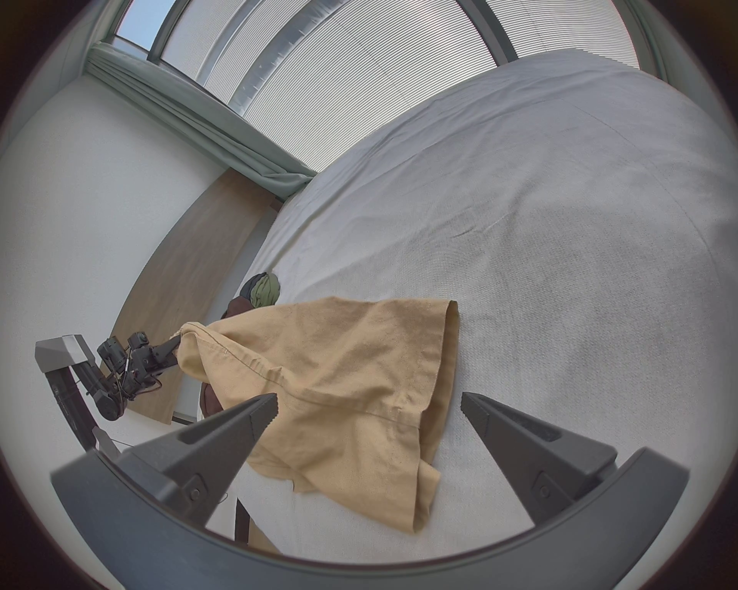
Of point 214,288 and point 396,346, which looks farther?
point 214,288

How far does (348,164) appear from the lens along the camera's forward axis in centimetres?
73.8

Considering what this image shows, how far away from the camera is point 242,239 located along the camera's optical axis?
1037mm

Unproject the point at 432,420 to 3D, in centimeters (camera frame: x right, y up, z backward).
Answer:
(4.9, -9.6, -13.4)

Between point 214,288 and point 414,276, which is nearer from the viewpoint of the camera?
point 414,276

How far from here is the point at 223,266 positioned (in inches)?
36.39

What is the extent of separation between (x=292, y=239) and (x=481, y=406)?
0.679m

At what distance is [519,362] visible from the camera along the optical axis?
120mm

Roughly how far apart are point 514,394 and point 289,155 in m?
1.410

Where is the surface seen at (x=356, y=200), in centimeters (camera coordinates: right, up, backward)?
(-3.0, 23.0, -45.9)

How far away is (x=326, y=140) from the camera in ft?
3.241

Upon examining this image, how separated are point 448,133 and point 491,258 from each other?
0.374m

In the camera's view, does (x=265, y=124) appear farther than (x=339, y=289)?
Yes

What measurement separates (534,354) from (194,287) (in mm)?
1192

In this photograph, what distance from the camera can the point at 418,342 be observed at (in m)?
0.160

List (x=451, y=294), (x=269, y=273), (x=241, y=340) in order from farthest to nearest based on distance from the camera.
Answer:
(x=269, y=273)
(x=241, y=340)
(x=451, y=294)

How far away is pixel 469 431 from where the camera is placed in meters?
0.120

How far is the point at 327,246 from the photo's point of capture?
43.7cm

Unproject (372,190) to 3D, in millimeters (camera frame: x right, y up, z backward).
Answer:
(8, 243, -432)

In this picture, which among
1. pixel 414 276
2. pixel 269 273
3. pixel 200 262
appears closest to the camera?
pixel 414 276

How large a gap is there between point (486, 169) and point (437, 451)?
1.106ft

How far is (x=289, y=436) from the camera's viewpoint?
154 mm
